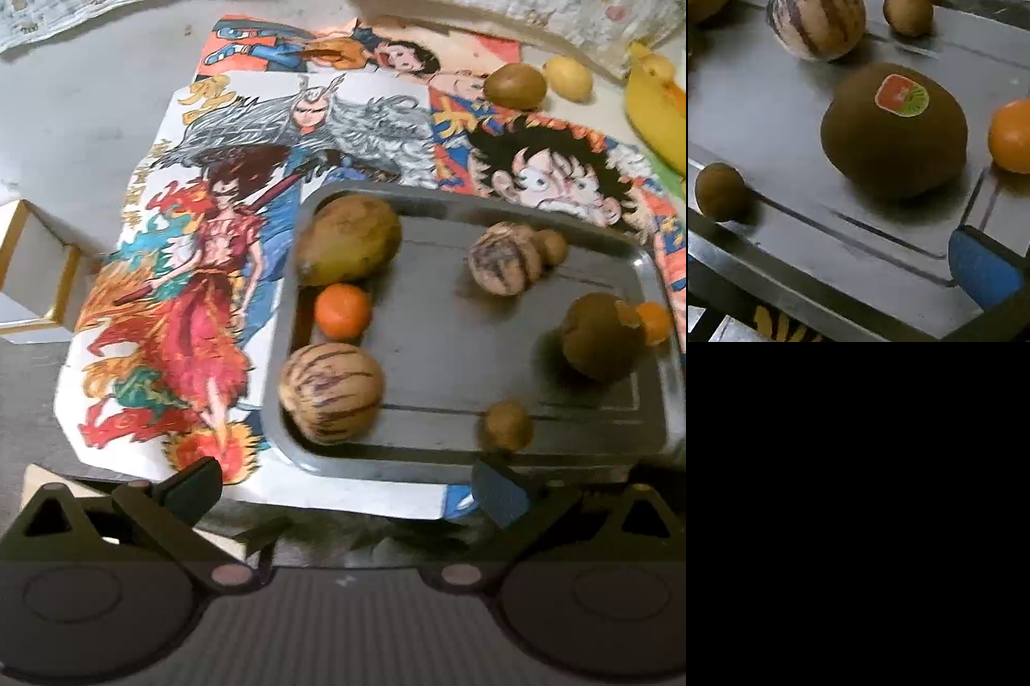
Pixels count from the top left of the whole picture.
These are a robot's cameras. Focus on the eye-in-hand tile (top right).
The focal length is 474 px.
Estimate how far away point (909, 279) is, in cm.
20.0
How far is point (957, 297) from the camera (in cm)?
18.8
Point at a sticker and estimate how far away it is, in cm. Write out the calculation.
Pixel: (902, 96)
Opposite edges: (880, 85), (925, 108)
Apparent size = √((925 − 880)² + (108 − 85)²) = 51 px
True size ≈ 2.1 cm
Depth = focal length × true size / apparent size = 474 × 2.1 / 51 = 19.5 cm
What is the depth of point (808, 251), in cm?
22.2
